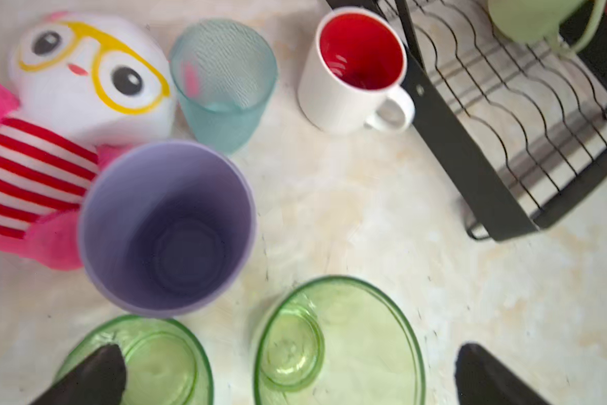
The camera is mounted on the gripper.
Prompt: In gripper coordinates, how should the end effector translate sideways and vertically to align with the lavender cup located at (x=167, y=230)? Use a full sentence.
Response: Aligning the claw with the lavender cup located at (x=167, y=230) in the tool frame takes 0.102 m left and 0.091 m down.

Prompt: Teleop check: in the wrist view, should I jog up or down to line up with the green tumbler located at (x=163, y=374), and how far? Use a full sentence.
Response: Measured in the wrist cam image, the green tumbler located at (x=163, y=374)'s vertical distance from the end effector's aim line is 0.162 m down.

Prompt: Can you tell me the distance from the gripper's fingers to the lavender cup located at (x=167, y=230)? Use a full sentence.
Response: The gap from the gripper tips to the lavender cup located at (x=167, y=230) is around 0.225 m.

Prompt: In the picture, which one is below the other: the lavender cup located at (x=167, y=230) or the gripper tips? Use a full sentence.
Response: The gripper tips appear below the lavender cup located at (x=167, y=230) in the picture.

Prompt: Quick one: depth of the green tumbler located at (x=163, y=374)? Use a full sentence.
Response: Along the camera's viewing axis, the green tumbler located at (x=163, y=374) is 0.262 m out.

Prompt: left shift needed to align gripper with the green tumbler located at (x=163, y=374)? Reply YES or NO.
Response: YES.

